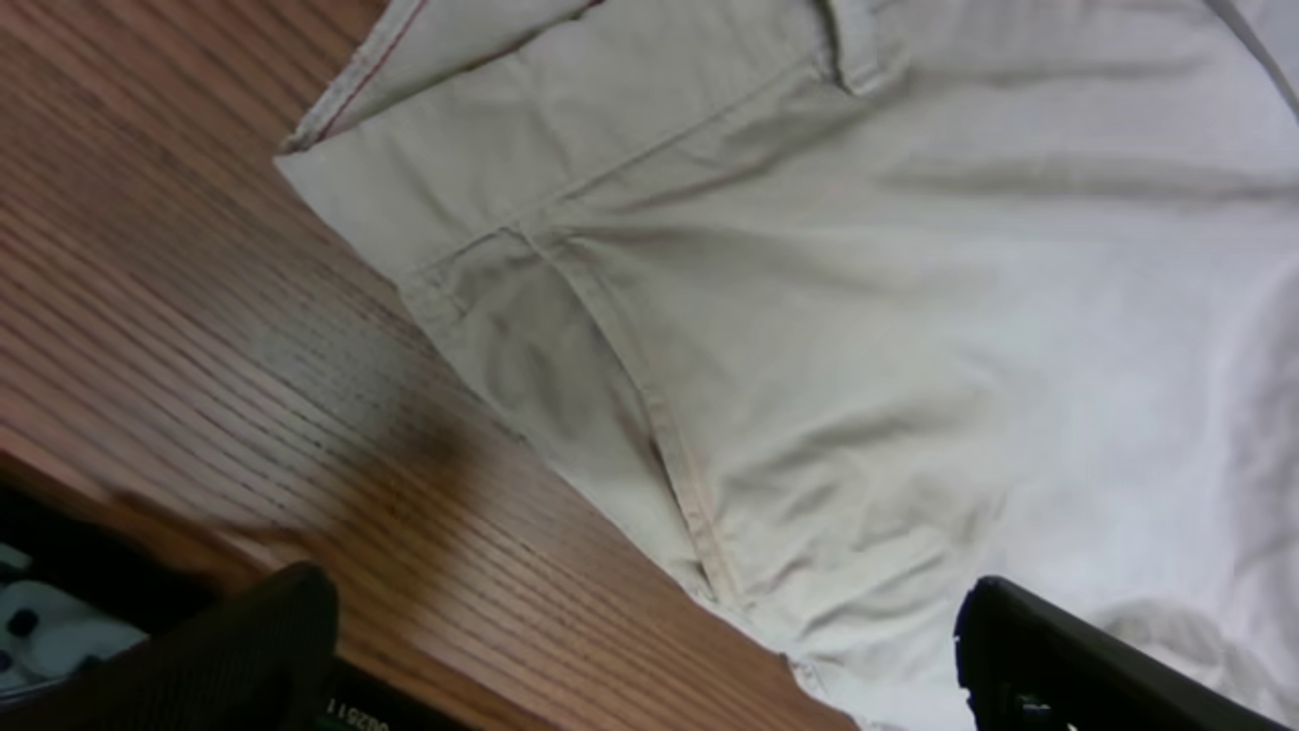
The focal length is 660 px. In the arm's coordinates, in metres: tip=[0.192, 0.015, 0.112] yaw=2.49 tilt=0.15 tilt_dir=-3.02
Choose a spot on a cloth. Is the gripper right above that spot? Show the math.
Cloth: at (841, 256)
Going straight down, the gripper lands at: (609, 339)
Error right in the picture ≈ 0.073 m
Error up in the picture ≈ 0.027 m
Picture right, in the arm's axes = (cos(yaw), sin(yaw)) = (cos(2.49), sin(2.49)) = (-0.795, 0.606)
Picture up, in the arm's axes = (-sin(yaw), cos(yaw)) = (-0.606, -0.795)
Move = error right × picture right + error up × picture up = 0.073 × (-0.795, 0.606) + 0.027 × (-0.606, -0.795) = (-0.074, 0.023) m
New position = tip + move = (0.192, 0.015) + (-0.074, 0.023) = (0.118, 0.038) m
Length of the move = √((-0.074)² + 0.023²) = 0.077 m
Lined up (within 0.02 m)? 0.077 ≥ 0.02, so no
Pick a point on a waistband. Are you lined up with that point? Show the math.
Waistband: at (516, 130)
Going straight down, the gripper lands at: (609, 339)
Error right in the picture ≈ -0.025 m
Error up in the picture ≈ 0.063 m
Picture right, in the arm's axes = (cos(yaw), sin(yaw)) = (cos(2.49), sin(2.49)) = (-0.795, 0.606)
Picture up, in the arm's axes = (-sin(yaw), cos(yaw)) = (-0.606, -0.795)
Move = error right × picture right + error up × picture up = -0.025 × (-0.795, 0.606) + 0.063 × (-0.606, -0.795) = (-0.018, -0.065) m
New position = tip + move = (0.192, 0.015) + (-0.018, -0.065) = (0.174, -0.050) m
Length of the move = √((-0.018)² + (-0.065)²) = 0.067 m
Lined up (within 0.02 m)? 0.067 ≥ 0.02, so no
